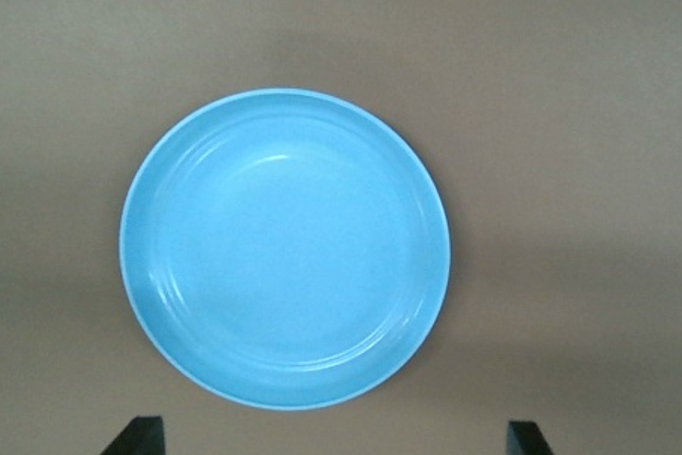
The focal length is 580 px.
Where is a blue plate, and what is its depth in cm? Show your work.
Pixel: (284, 247)
Edges: (119, 249), (449, 249)
Size in pixels = 449 − 119 = 330 px
Real size ≈ 20.0 cm
Depth = focal length × real size ÷ size in pixels = 580 × 20.0 ÷ 330 = 35.2 cm
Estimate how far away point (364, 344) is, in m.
0.371
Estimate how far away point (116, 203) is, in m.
0.369
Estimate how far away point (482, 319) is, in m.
0.381
